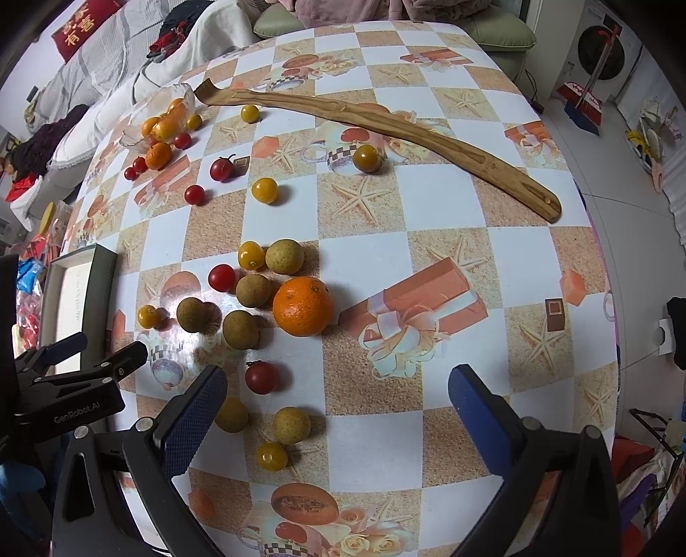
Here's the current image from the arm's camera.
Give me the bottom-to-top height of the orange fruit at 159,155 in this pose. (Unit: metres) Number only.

0.027

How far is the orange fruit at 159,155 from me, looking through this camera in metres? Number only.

0.235

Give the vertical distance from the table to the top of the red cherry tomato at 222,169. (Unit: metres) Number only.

0.018

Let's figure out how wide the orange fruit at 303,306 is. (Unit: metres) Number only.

0.037

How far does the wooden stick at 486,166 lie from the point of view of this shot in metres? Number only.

0.177

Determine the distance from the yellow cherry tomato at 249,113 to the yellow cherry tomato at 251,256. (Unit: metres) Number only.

0.180

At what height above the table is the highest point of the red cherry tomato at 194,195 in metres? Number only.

0.016

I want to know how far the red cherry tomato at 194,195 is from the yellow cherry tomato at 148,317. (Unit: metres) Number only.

0.121

